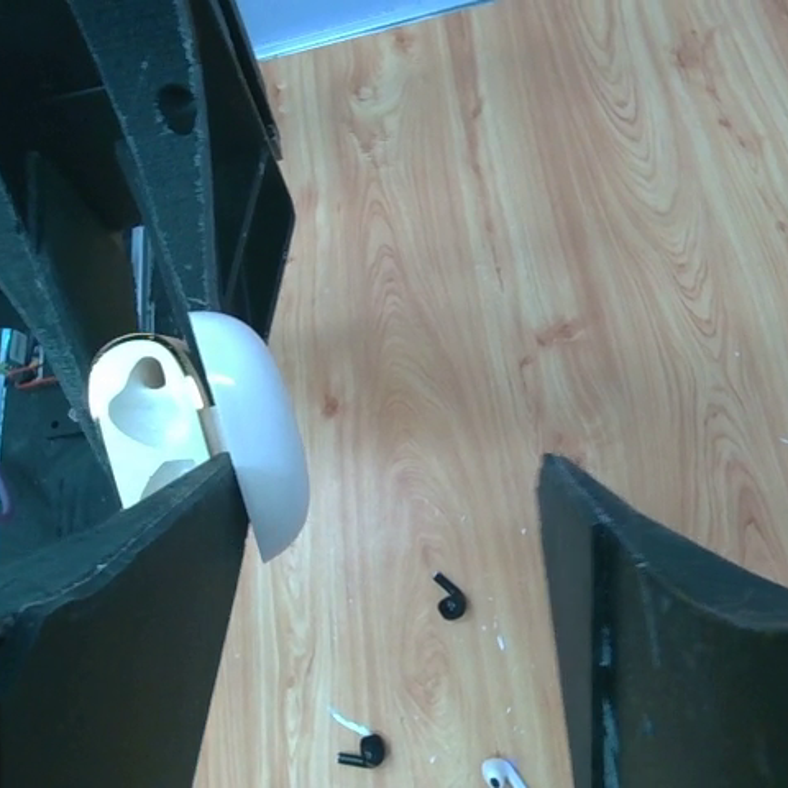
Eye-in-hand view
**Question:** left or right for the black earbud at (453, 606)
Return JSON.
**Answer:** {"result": "right"}

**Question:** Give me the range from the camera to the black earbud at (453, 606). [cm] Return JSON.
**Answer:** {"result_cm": 44.3}

